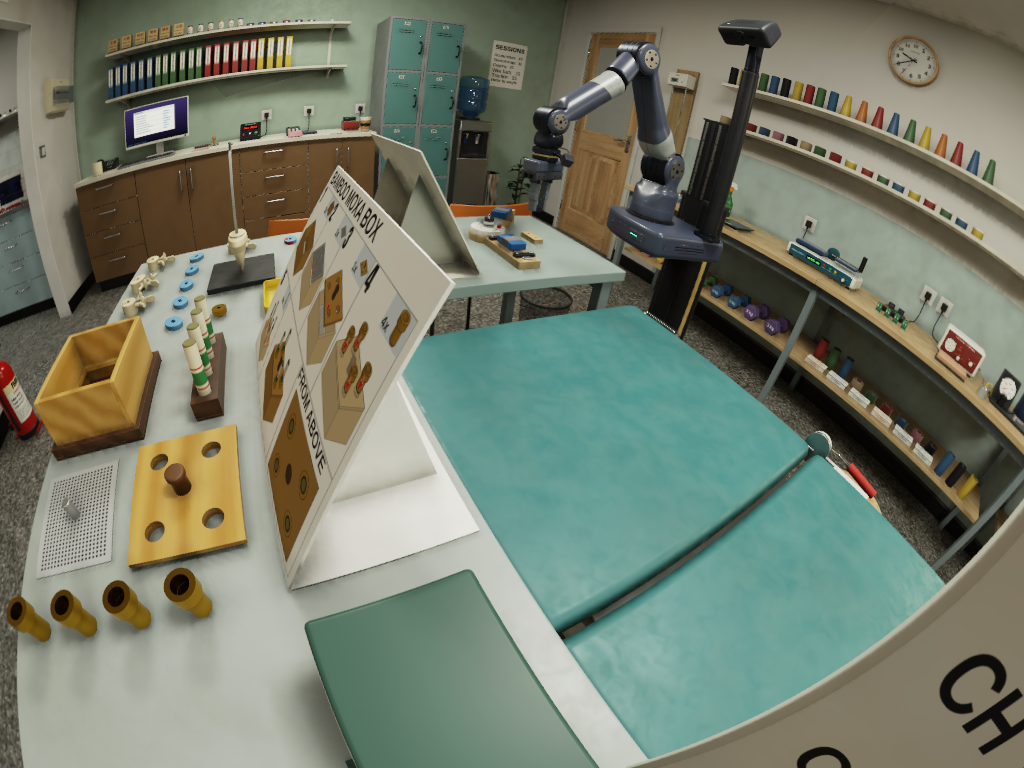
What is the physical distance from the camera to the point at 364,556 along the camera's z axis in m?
0.35

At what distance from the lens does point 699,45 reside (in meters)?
2.09

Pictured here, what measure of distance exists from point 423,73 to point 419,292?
128.73 inches

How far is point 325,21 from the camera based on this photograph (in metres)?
2.06

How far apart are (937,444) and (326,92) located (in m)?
4.71

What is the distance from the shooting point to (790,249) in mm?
1774

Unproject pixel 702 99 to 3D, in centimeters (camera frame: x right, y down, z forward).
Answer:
(131.3, -196.1, 226.0)

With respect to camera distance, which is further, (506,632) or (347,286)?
(347,286)

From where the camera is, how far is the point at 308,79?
8.069ft

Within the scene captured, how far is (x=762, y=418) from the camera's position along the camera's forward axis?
0.74 metres

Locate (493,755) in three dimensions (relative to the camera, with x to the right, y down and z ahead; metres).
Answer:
(-0.010, 0.201, 0.167)

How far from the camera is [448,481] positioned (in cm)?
44.2

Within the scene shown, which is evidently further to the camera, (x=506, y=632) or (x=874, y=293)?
(x=874, y=293)

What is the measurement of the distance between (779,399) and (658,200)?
5.318 ft

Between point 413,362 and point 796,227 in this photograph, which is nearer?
point 413,362

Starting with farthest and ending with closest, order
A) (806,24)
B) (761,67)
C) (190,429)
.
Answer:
(761,67), (806,24), (190,429)

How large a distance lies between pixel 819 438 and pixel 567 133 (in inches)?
148.91

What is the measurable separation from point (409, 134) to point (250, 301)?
2.75 meters

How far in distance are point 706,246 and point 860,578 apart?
1017mm

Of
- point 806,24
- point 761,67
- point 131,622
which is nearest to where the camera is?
point 131,622

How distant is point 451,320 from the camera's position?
7.443ft

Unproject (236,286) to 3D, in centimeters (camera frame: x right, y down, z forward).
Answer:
(-55.2, -19.5, 71.2)

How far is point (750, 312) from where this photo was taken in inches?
80.32
